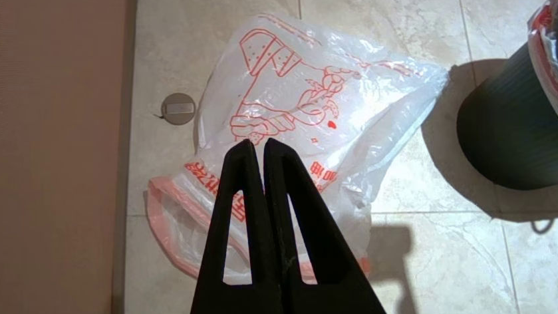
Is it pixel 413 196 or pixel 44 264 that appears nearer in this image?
pixel 44 264

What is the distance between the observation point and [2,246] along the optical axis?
313mm

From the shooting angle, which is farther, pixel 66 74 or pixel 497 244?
pixel 497 244

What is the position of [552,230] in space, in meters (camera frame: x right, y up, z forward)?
(0.434, -0.119, 0.756)

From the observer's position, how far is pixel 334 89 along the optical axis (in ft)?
2.38

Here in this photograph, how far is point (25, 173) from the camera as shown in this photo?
350 millimetres

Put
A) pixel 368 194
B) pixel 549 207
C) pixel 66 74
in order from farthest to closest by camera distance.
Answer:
pixel 549 207, pixel 368 194, pixel 66 74

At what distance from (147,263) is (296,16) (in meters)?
0.51

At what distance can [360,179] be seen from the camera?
653 mm

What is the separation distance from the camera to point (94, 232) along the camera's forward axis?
0.51 metres

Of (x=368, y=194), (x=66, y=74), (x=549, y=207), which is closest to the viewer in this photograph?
(x=66, y=74)

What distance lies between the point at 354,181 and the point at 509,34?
470 millimetres

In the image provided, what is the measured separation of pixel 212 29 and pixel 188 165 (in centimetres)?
30.7

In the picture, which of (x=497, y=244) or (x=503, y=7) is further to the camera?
(x=503, y=7)

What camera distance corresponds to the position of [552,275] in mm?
732

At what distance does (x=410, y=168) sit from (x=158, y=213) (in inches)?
16.46

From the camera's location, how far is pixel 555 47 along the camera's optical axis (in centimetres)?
52.1

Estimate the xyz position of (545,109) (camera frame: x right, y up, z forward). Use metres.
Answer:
(0.320, 0.057, 0.576)

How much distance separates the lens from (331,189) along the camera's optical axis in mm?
660

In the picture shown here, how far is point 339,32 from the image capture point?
78.3 centimetres

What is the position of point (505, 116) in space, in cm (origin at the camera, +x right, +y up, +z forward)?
(31.2, 5.6, 65.7)

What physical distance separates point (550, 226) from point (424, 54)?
13.96 inches

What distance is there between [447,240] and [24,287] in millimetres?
614
